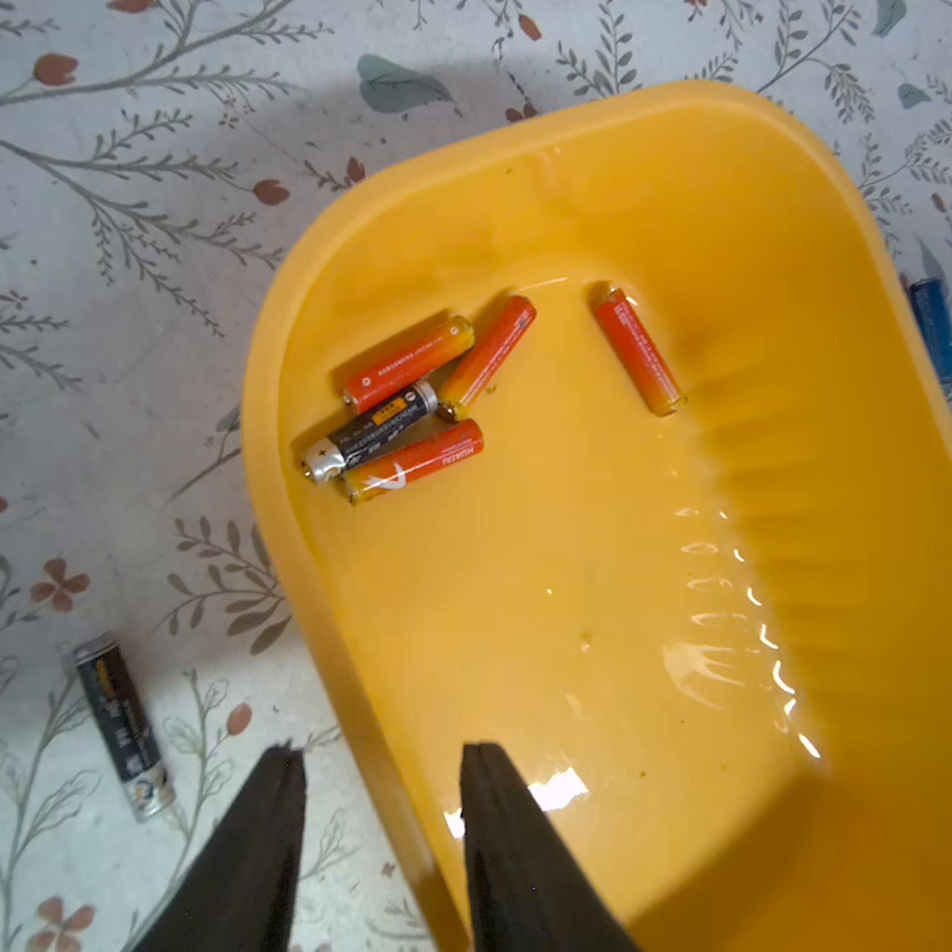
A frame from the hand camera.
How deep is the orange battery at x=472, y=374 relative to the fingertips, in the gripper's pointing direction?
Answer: 4 inches.
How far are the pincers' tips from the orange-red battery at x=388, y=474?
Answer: 3 inches.
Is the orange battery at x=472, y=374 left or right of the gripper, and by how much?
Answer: Right by 1 inch.
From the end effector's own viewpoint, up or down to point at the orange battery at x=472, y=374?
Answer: Up.
